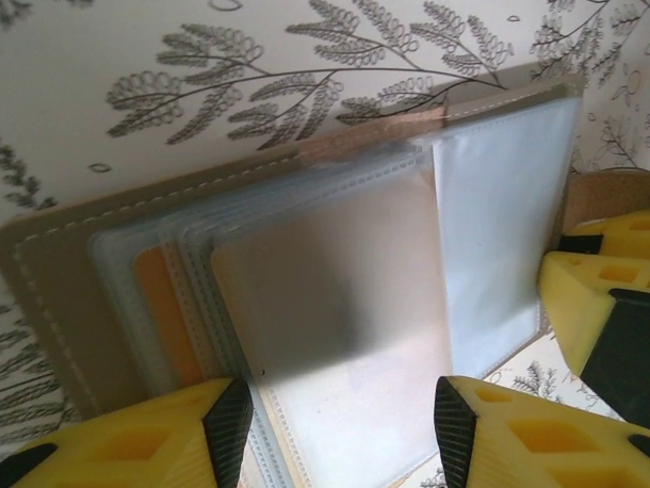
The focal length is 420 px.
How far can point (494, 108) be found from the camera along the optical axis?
121mm

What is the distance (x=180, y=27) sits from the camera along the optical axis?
0.077 metres

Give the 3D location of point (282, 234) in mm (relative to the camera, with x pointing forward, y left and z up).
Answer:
(90, 9, 2)

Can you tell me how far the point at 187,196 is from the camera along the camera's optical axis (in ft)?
0.283

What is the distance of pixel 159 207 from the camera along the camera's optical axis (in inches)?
3.30

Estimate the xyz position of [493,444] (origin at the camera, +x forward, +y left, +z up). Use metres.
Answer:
(0.060, -0.025, -0.030)

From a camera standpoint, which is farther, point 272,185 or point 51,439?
point 272,185

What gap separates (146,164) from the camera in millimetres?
81

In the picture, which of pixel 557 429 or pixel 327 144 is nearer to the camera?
pixel 557 429

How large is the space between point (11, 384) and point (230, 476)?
0.046m

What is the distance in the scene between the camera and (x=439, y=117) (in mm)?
113

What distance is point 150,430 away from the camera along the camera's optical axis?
0.071 m

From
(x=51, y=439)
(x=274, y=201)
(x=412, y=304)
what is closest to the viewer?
(x=51, y=439)

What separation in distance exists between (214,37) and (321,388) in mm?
84

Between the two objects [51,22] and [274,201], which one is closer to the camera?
[51,22]

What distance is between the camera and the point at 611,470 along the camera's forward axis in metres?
0.055

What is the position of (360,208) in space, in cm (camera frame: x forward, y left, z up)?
(9.8, -0.8, 0.8)

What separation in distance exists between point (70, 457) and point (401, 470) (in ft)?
0.340

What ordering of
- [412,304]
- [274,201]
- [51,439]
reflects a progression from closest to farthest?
[51,439]
[274,201]
[412,304]

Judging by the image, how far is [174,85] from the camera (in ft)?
0.262

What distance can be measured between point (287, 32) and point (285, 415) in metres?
0.088

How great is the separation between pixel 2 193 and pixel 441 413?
0.093 meters

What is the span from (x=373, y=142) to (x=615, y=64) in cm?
11.3
